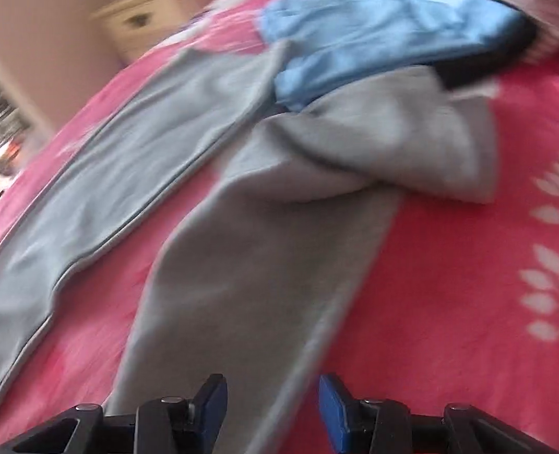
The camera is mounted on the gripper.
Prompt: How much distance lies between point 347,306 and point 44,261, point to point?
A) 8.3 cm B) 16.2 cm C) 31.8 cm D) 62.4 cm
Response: C)

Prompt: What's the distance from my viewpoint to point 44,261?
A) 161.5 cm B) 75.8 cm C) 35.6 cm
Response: C)

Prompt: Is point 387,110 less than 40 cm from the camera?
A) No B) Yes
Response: B)

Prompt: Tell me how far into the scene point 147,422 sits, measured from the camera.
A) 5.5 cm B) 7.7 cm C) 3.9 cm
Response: B)

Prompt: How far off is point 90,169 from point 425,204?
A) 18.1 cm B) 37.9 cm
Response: B)

